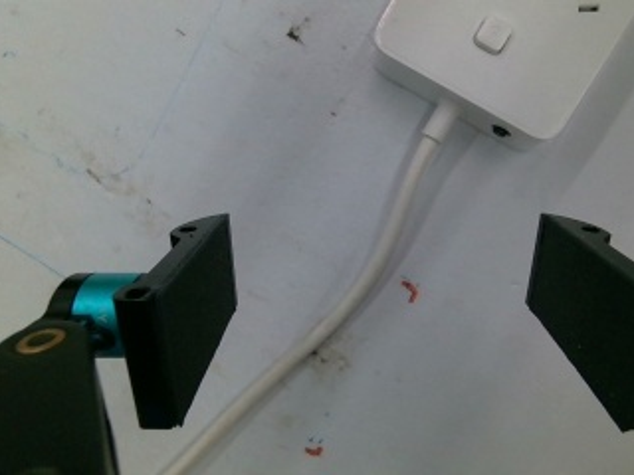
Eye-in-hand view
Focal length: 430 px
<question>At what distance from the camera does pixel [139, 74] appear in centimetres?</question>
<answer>22.9 centimeters.</answer>
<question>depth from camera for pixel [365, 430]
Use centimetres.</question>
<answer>21.7 centimeters.</answer>
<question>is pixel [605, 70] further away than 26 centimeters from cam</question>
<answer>No.</answer>
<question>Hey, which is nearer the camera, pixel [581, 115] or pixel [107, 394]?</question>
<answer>Pixel [581, 115].</answer>
